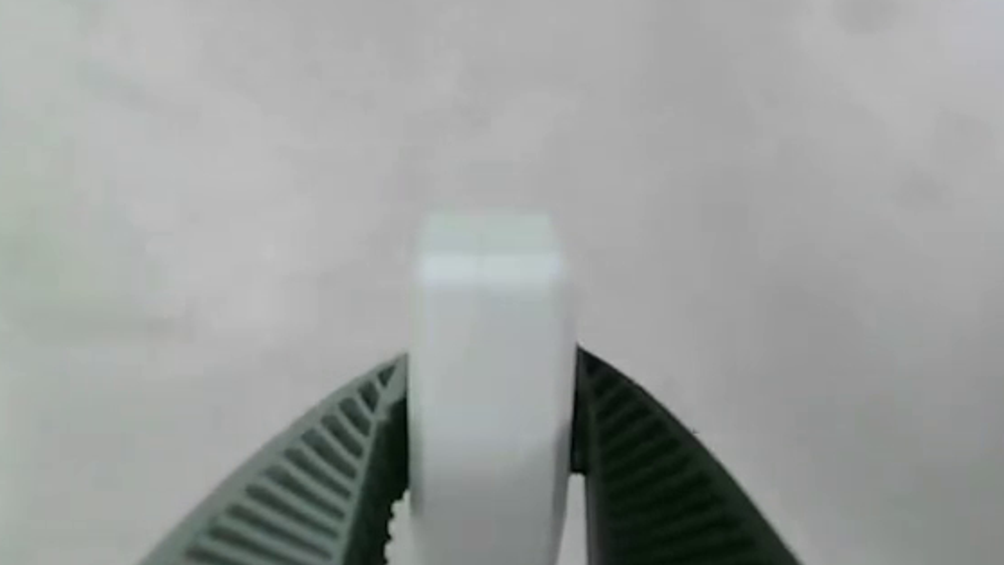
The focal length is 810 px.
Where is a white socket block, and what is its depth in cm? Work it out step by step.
Location: (493, 344)
Opposite edges: (409, 412), (571, 412)
Apparent span = 571 − 409 = 162 px
True span ≈ 2.1 cm
Depth = focal length × true span ÷ apparent span = 810 × 2.1 ÷ 162 = 10.5 cm
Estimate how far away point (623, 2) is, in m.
0.139
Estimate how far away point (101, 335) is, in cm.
16.2
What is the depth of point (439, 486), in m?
0.107
